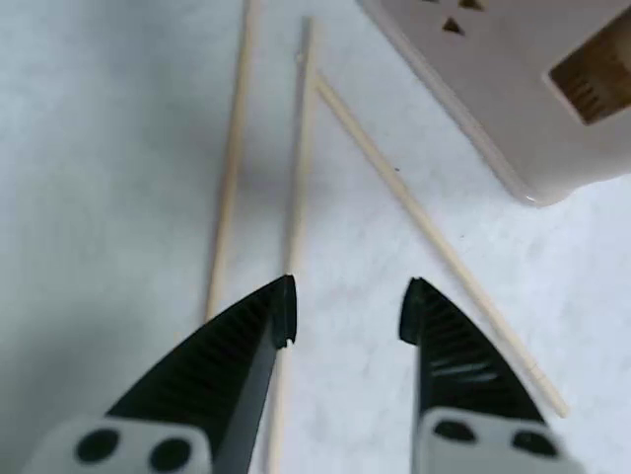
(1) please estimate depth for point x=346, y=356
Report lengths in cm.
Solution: That's 18.6 centimetres.
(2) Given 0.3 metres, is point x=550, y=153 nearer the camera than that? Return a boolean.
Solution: true
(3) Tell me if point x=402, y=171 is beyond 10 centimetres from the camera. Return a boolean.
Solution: true
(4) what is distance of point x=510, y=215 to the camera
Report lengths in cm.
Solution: About 20.0 centimetres from the camera.
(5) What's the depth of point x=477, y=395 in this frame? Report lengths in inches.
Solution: I'd say 3.4 inches.
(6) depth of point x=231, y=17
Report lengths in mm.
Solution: Roughly 196 millimetres from the viewpoint.
